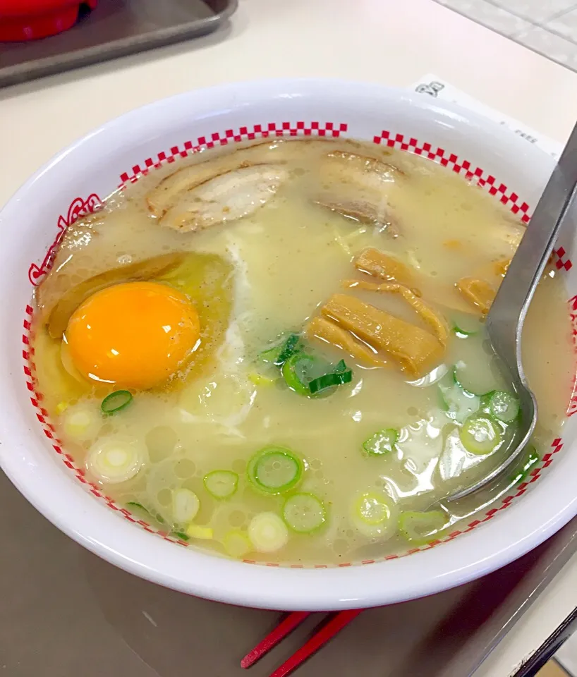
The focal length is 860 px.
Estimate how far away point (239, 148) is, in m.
0.321
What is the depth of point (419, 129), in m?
0.308
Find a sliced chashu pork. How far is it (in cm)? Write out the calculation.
Location: (216, 170)
Edges: (146, 198), (307, 142)
Size in the image = sqrt((307 - 146)**2 + (198 - 142)**2) = 170 px
Real size ~ 6.2 cm
Distance = focal length * real size / size in the image = 860 * 6.2 / 170 = 31.4 cm
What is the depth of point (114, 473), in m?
0.244
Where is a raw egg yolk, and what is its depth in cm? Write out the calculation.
Location: (132, 334)
Edges: (68, 347), (198, 321)
Size in the image = sqrt((198 - 68)**2 + (347 - 321)**2) = 133 px
Real size ~ 4.1 cm
Distance = focal length * real size / size in the image = 860 * 4.1 / 133 = 26.5 cm
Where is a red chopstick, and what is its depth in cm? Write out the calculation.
Location: (274, 637)
Edges: (241, 667), (307, 611)
Size in the image = sqrt((307 - 241)**2 + (667 - 611)**2) = 87 px
Real size ~ 2.4 cm
Distance = focal length * real size / size in the image = 860 * 2.4 / 87 = 23.7 cm
